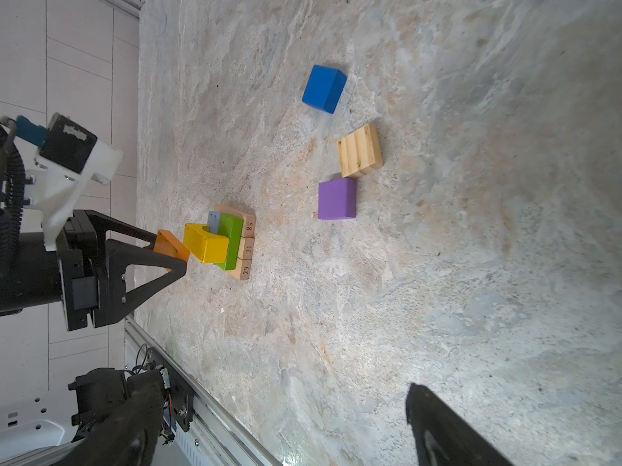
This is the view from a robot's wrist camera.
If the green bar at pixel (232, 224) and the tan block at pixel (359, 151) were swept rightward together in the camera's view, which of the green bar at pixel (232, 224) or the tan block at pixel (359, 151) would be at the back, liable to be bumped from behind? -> The green bar
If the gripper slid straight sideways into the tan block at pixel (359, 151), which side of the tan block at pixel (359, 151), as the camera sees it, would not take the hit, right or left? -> Right
